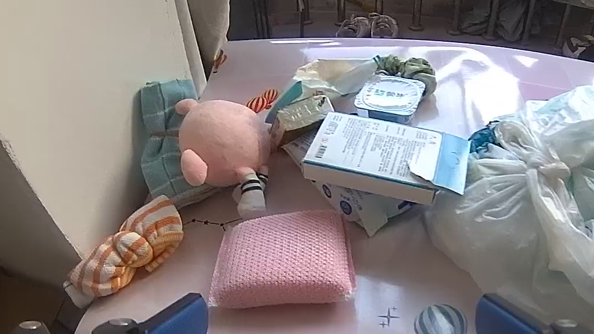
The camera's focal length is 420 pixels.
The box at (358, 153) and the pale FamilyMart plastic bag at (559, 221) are 172 mm apart.
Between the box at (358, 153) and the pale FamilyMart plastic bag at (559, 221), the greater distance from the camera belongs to the box.
